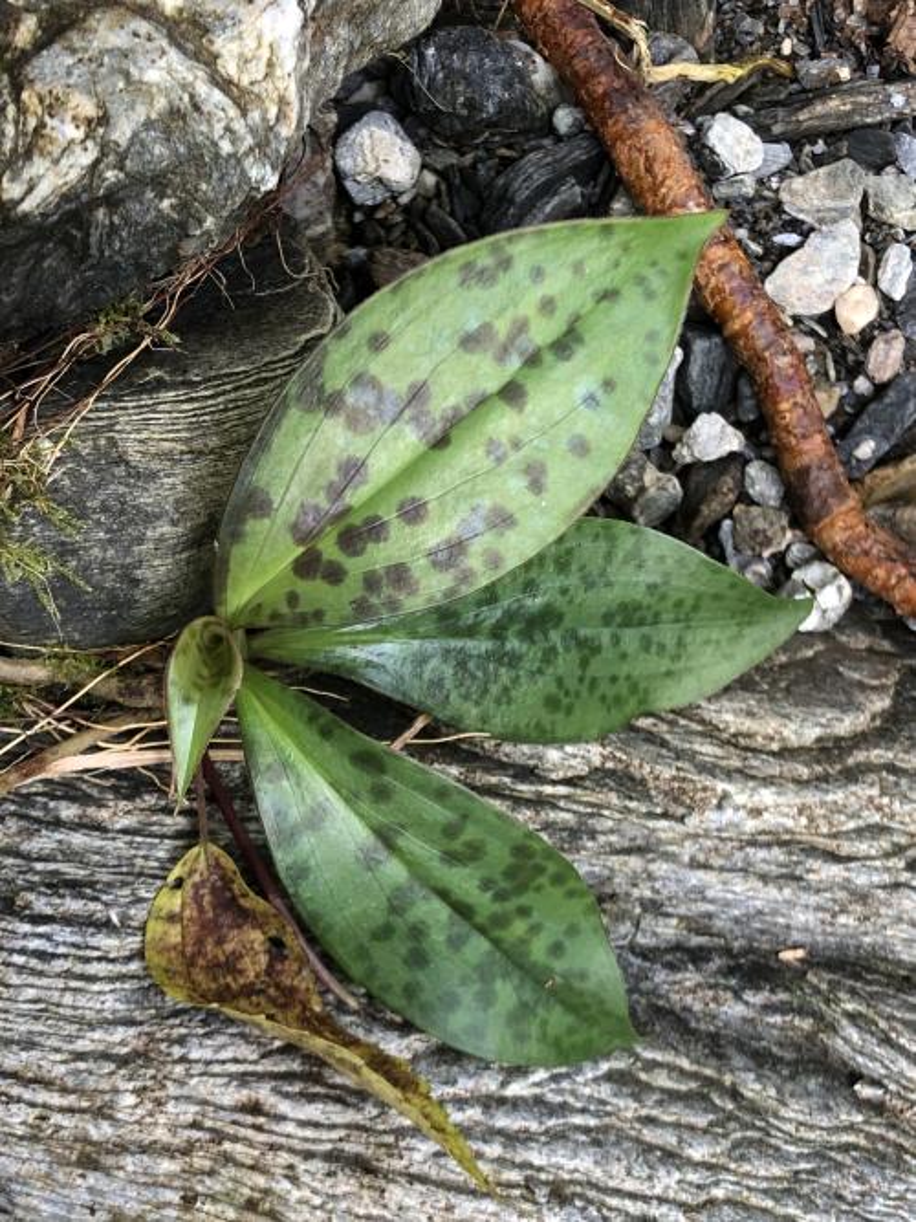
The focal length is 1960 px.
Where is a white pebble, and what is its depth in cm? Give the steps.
Location: (376, 160)
Edges: (376, 110), (378, 202)
Apparent span = sqrt((378 - 376)^2 + (202 - 110)^2) = 92 px
Real span ≈ 1.6 cm
Distance from the camera = focal length * real span / apparent span = 1960 * 1.6 / 92 = 34.1 cm
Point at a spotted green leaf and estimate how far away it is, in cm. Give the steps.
Location: (565, 640)
Edges: (257, 656), (806, 607)
Apparent span = sqrt((806 - 257)^2 + (656 - 607)^2) = 551 px
Real span ≈ 8.9 cm
Distance from the camera = focal length * real span / apparent span = 1960 * 8.9 / 551 = 31.7 cm
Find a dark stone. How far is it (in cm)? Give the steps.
Location: (479, 85)
Edges: (411, 68), (556, 103)
Apparent span = sqrt((556 - 411)^2 + (103 - 68)^2) = 149 px
Real span ≈ 2.7 cm
Distance from the camera = focal length * real span / apparent span = 1960 * 2.7 / 149 = 35.5 cm
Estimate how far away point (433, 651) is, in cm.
31.9
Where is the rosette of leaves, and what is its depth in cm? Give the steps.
Location: (462, 618)
Edges: (411, 1014), (513, 237)
Apparent span = sqrt((513 - 411)^2 + (1014 - 237)^2) = 784 px
Real span ≈ 12.2 cm
Distance from the camera = focal length * real span / apparent span = 1960 * 12.2 / 784 = 30.5 cm
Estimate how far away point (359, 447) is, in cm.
30.0
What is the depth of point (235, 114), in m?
0.28
